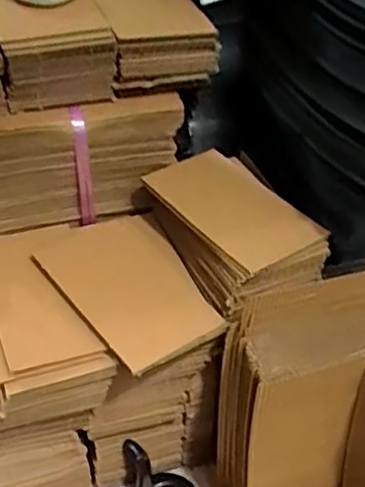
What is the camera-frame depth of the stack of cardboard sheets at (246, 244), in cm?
49.7
